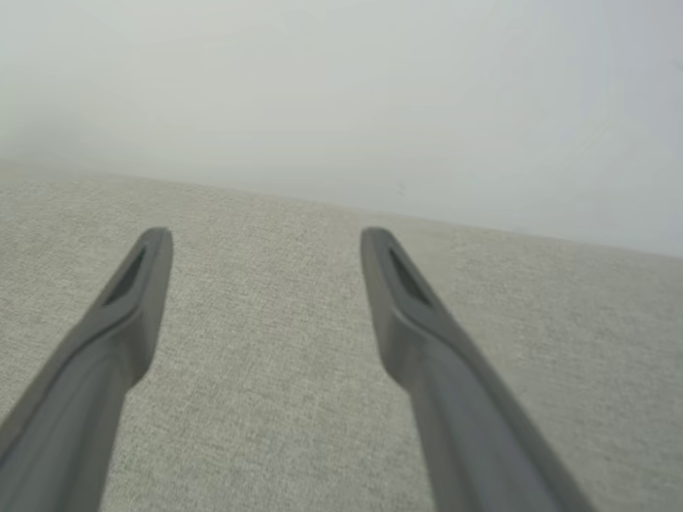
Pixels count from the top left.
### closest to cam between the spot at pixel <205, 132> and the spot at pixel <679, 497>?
The spot at pixel <679, 497>

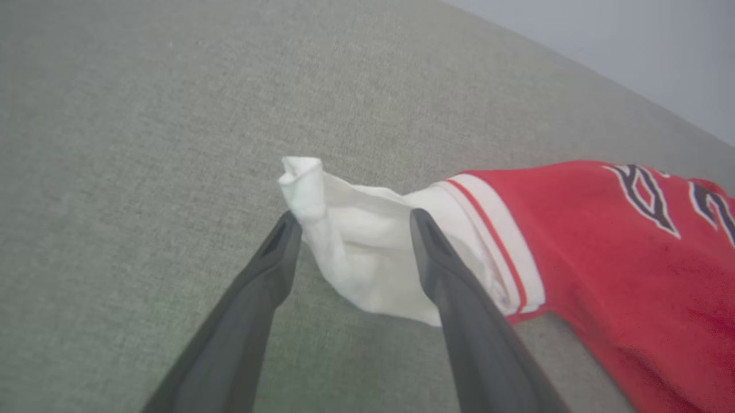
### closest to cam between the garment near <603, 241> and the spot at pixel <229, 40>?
The garment near <603, 241>

